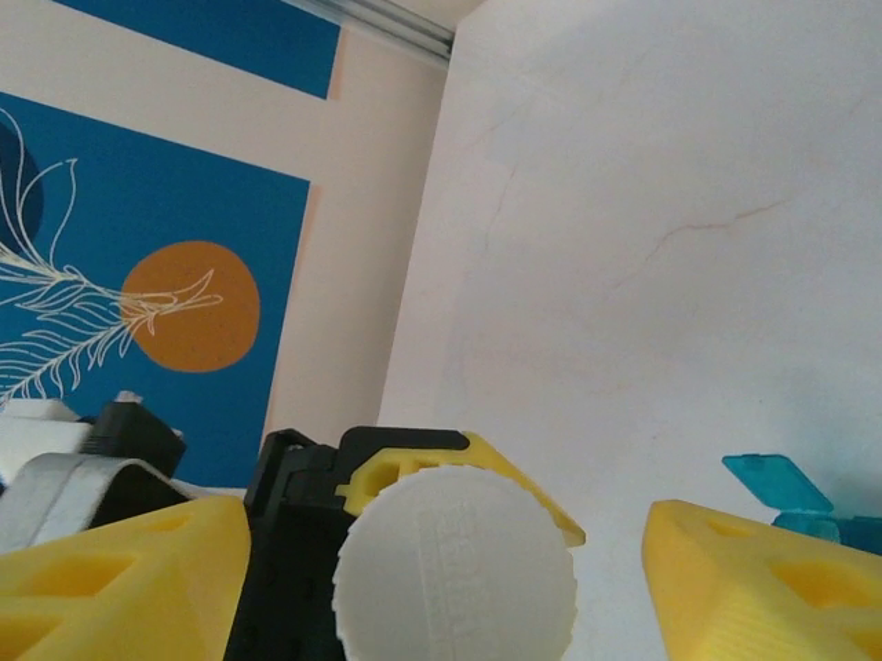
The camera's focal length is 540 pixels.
Question: From the camera's view, does putting your hand on the right side of the cap @ (455, 565) and pushing move the cap @ (455, 565) toward the translucent teal lid?
Answer: no

Question: If I poke the right side of the translucent teal lid, as seen in the image, does it move closer to the cap @ (455, 565)?
Answer: yes

